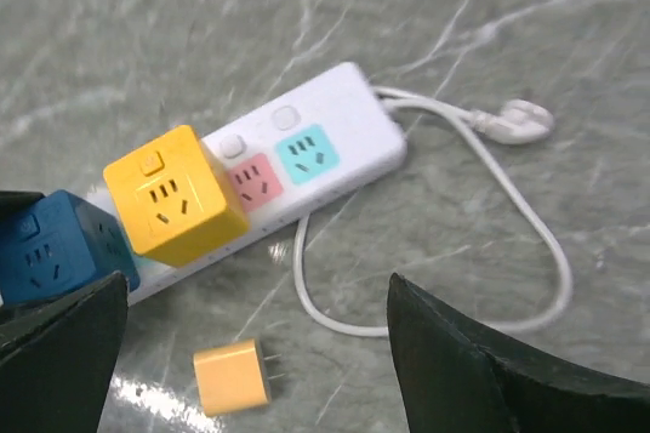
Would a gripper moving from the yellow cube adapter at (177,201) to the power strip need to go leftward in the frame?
No
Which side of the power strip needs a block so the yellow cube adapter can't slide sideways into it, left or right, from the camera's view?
Left
